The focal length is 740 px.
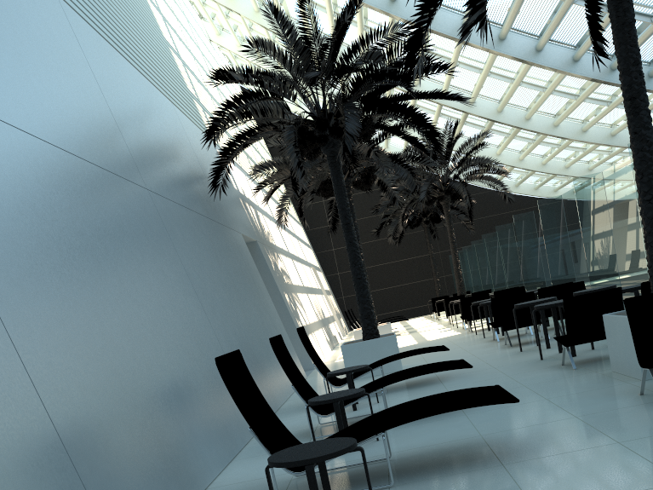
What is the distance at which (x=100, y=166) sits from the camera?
7988mm

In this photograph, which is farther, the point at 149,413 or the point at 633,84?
the point at 633,84

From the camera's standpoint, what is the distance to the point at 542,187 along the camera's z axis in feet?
123

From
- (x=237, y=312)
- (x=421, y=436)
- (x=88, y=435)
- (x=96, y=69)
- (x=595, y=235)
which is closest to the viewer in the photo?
(x=88, y=435)

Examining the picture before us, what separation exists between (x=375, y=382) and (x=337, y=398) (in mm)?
1750

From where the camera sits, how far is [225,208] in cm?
1520

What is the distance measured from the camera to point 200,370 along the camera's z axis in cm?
792

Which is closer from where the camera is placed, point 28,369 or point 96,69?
point 28,369

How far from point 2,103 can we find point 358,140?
27.3 ft

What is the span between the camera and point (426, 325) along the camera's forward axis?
2688 cm

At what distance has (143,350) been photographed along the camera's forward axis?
649 centimetres

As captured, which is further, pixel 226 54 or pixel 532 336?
pixel 226 54

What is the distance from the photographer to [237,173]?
20336 millimetres

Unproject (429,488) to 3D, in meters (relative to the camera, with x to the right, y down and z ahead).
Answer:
(0.69, 1.63, 4.79)

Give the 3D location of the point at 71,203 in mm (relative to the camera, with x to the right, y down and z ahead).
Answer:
(-2168, -333, 6602)

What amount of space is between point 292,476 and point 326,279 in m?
32.2

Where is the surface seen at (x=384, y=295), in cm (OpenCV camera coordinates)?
(296, 256, 3811)

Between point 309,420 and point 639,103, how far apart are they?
462 centimetres

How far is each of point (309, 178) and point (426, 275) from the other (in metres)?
21.1

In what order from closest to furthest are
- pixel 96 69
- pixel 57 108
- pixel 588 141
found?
pixel 57 108
pixel 96 69
pixel 588 141

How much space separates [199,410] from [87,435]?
2.57m

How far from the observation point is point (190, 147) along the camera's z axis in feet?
47.5

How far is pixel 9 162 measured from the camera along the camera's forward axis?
5736 millimetres
